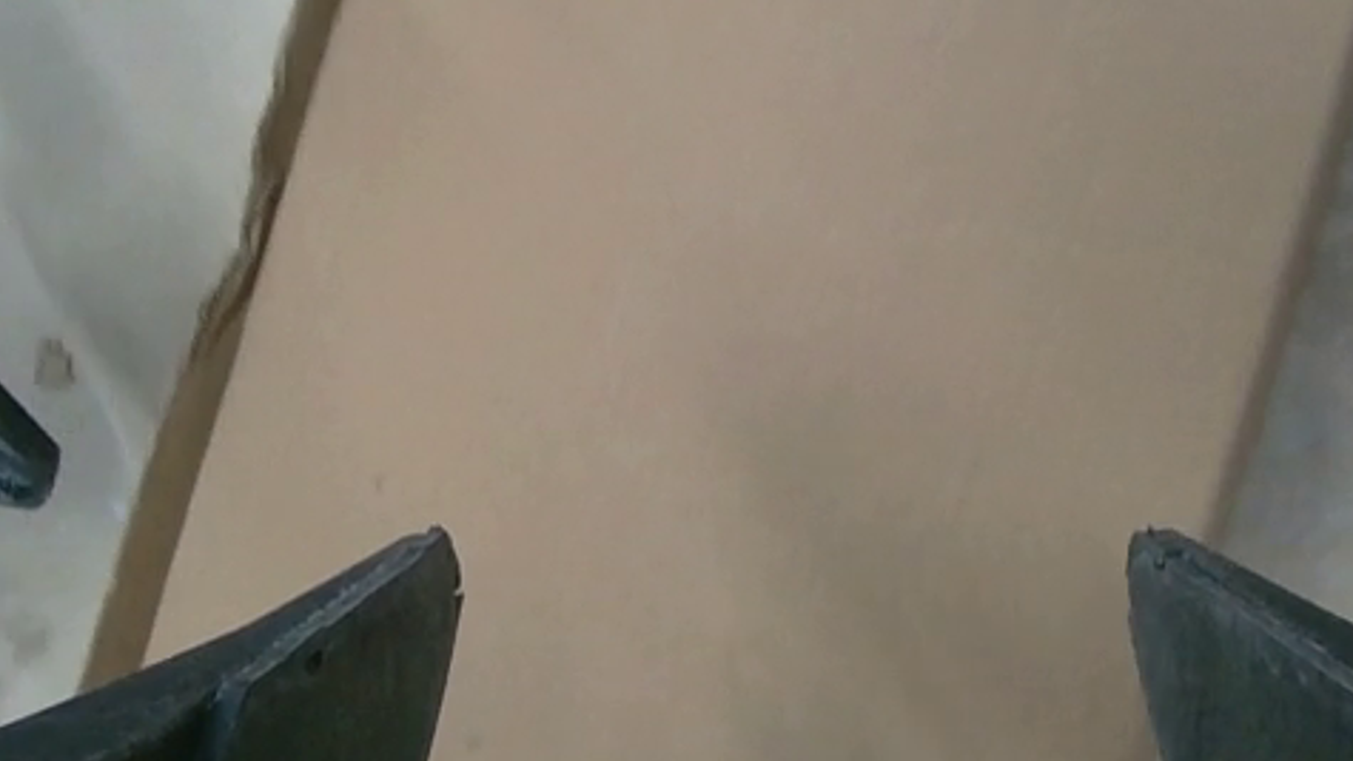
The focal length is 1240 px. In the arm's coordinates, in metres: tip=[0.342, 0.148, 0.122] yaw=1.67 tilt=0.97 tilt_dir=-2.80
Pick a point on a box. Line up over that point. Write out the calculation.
Box: at (824, 52)
Where the gripper would land: (891, 514)
Error right in the picture: about -0.011 m
Error up in the picture: about 0.073 m
Picture right, in the arm's axes = (cos(yaw), sin(yaw)) = (cos(1.67), sin(1.67)) = (-0.099, 0.995)
Picture up, in the arm's axes = (-sin(yaw), cos(yaw)) = (-0.995, -0.099)
Move = error right * picture right + error up * picture up = -0.011 * (-0.099, 0.995) + 0.073 * (-0.995, -0.099) = (-0.072, -0.018) m
Goal = tip + move = (0.342, 0.148) + (-0.072, -0.018) = (0.270, 0.130) m
Distance to move = sqrt((-0.072)^2 + (-0.018)^2) = 0.074 m
Lined up to begin with (within 0.02 m)? 0.074 >= 0.02, so no
